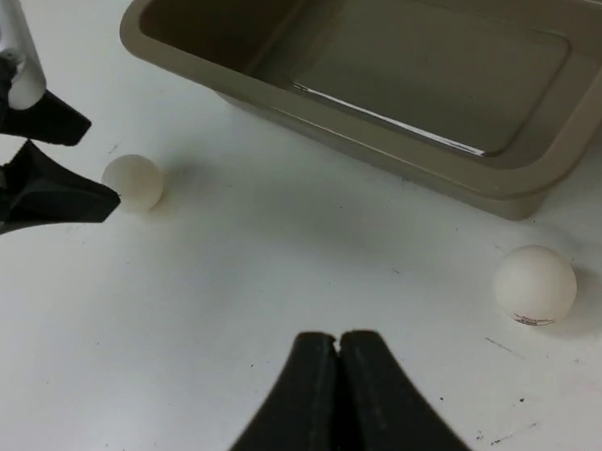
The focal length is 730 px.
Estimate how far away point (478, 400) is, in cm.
37.3
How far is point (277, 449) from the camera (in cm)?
8.0
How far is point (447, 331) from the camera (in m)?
0.396
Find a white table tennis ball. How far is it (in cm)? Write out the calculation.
Location: (534, 278)
Edges: (498, 267), (571, 303)
Apparent size = √((571 − 498)² + (303 − 267)²) = 81 px
Real size ≈ 3.9 cm
Distance from the camera = focal length × real size / apparent size = 730 × 3.9 / 81 = 35.1 cm
